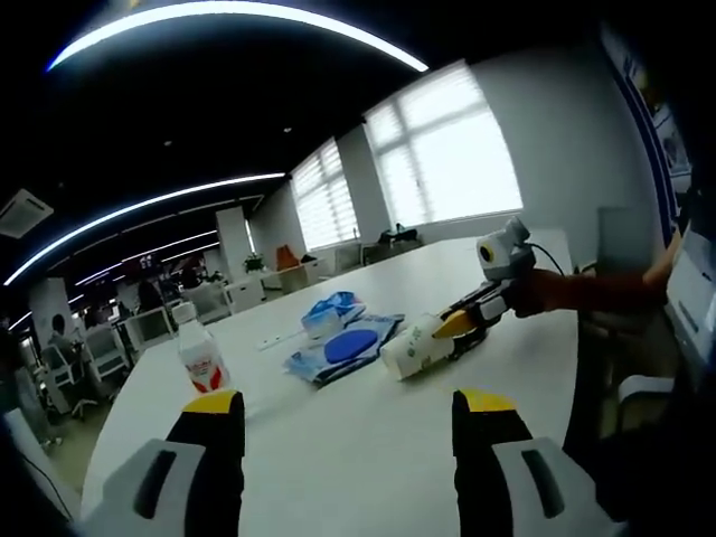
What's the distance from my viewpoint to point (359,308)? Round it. approx. 57 cm
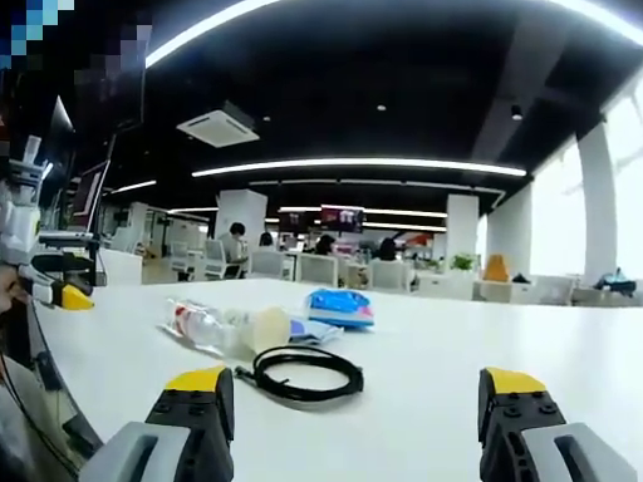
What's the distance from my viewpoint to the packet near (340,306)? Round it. approx. 53 cm
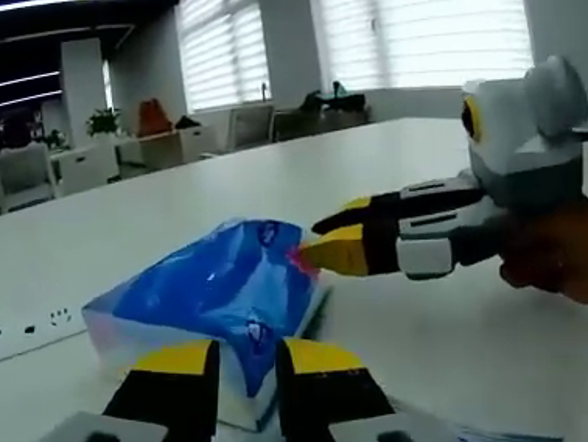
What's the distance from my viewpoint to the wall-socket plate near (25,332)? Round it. approx. 19 cm
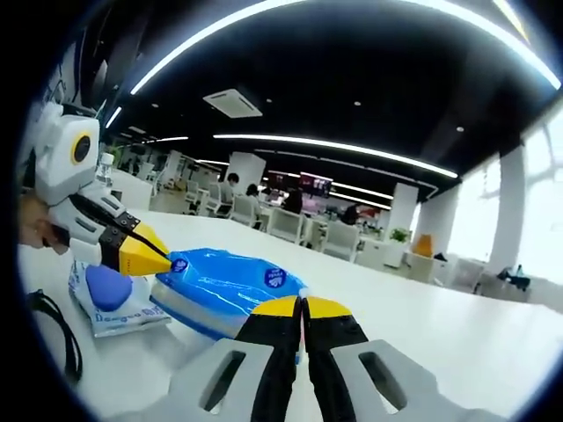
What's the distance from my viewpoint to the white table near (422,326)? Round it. approx. 30 cm
